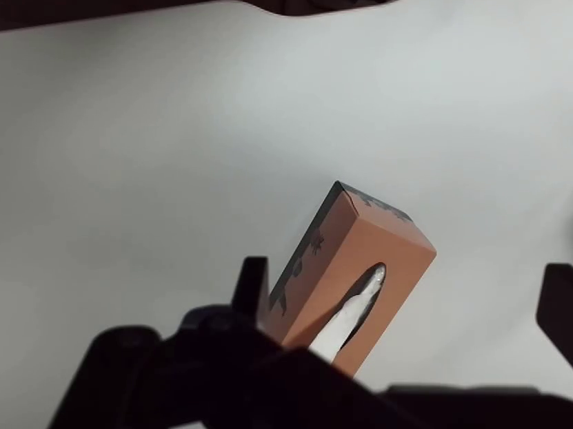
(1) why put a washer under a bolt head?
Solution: It spreads the clamping load and protects the surface underneath.
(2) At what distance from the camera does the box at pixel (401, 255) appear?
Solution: 59.3cm.
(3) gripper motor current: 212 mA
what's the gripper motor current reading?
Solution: 212 mA
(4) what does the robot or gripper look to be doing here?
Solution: It seems to be reaching for or handling the tissue-style box.
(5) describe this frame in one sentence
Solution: A wrist-camera view of dark gripper parts next to an orange-brown box with white material showing through an oval opening, on a pale surface.
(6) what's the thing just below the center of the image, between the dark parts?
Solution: An orange-brown tissue-style box
